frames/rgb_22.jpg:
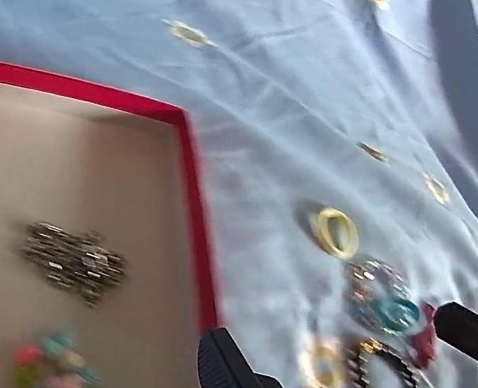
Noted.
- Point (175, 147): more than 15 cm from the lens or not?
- Yes.
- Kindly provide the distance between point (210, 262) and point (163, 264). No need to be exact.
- 3 cm.
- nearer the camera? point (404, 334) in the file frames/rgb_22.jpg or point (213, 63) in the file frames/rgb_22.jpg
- Point (404, 334) in the file frames/rgb_22.jpg.
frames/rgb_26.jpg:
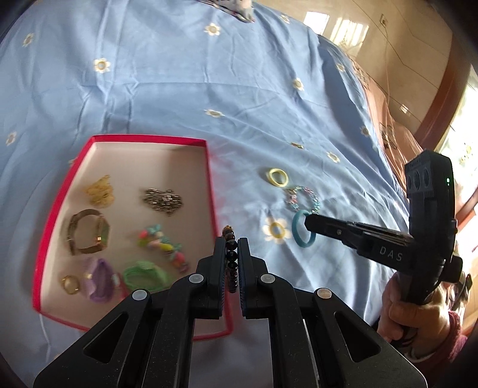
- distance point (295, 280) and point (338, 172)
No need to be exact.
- 29 cm.
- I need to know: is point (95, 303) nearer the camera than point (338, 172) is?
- Yes.
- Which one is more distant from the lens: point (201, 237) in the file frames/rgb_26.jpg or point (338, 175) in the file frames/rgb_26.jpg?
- Point (338, 175) in the file frames/rgb_26.jpg.
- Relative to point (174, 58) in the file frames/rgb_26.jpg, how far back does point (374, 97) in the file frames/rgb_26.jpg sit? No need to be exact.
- 33 cm.
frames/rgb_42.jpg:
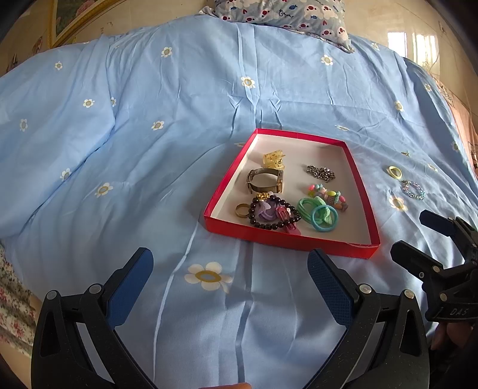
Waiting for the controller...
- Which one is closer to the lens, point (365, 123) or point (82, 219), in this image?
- Point (82, 219).
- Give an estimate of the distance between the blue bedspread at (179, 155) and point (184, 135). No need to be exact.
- 13 cm.
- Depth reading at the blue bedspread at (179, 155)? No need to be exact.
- 39 cm.
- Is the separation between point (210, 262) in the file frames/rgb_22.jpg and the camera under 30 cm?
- Yes.
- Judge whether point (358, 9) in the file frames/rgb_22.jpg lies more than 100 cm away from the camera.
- No.
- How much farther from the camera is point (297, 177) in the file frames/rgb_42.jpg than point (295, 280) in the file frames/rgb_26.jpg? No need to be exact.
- 10 cm.
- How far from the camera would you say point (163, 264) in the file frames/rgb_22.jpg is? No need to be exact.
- 23 cm.
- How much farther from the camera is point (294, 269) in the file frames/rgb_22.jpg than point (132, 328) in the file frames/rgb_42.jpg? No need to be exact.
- 16 cm.
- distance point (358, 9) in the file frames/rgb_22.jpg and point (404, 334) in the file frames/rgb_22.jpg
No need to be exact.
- 44 cm.
